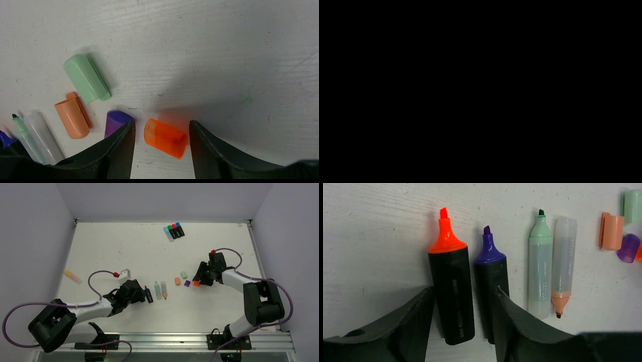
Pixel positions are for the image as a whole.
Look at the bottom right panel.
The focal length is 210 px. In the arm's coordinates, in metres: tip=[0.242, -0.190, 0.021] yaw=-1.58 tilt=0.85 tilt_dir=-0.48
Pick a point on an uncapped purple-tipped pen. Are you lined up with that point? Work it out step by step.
Uncapped purple-tipped pen: pixel (488, 273)
Going straight down, the gripper lands at: (464, 292)
Offset right in the image ≈ 0.020 m
Offset up in the image ≈ 0.012 m
Image right, in the arm's axes = (cos(yaw), sin(yaw)) = (cos(-1.58), sin(-1.58)) = (-0.009, -1.000)
Image up, in the arm's axes = (-sin(yaw), cos(yaw)) = (1.000, -0.009)
Move = offset right · image right + offset up · image up = 0.020 · (-0.009, -1.000) + 0.012 · (1.000, -0.009) = (0.012, -0.020) m
New position = tip + move = (0.242, -0.190) + (0.012, -0.020) = (0.254, -0.210) m
Length of the move = √(0.012² + (-0.020)²) = 0.023 m
Lined up (within 0.02 m)? 0.023 ≥ 0.02, so no
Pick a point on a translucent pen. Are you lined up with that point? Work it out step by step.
Translucent pen: pixel (563, 267)
Going straight down, the gripper lands at: (464, 292)
Offset right in the image ≈ 0.109 m
Offset up in the image ≈ 0.011 m
Image right, in the arm's axes = (cos(yaw), sin(yaw)) = (cos(-1.58), sin(-1.58)) = (-0.009, -1.000)
Image up, in the arm's axes = (-sin(yaw), cos(yaw)) = (1.000, -0.009)
Move = offset right · image right + offset up · image up = 0.109 · (-0.009, -1.000) + 0.011 · (1.000, -0.009) = (0.010, -0.109) m
New position = tip + move = (0.242, -0.190) + (0.010, -0.109) = (0.252, -0.299) m
Length of the move = √(0.010² + (-0.109)²) = 0.109 m
Lined up (within 0.02 m)? 0.109 ≥ 0.02, so no
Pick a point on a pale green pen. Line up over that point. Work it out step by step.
Pale green pen: pixel (540, 267)
Going straight down, the gripper lands at: (464, 292)
Offset right in the image ≈ 0.077 m
Offset up in the image ≈ 0.013 m
Image right, in the arm's axes = (cos(yaw), sin(yaw)) = (cos(-1.58), sin(-1.58)) = (-0.009, -1.000)
Image up, in the arm's axes = (-sin(yaw), cos(yaw)) = (1.000, -0.009)
Move = offset right · image right + offset up · image up = 0.077 · (-0.009, -1.000) + 0.013 · (1.000, -0.009) = (0.012, -0.077) m
New position = tip + move = (0.242, -0.190) + (0.012, -0.077) = (0.254, -0.267) m
Length of the move = √(0.012² + (-0.077)²) = 0.078 m
Already lined up (within 0.02 m)? 0.078 ≥ 0.02, so no
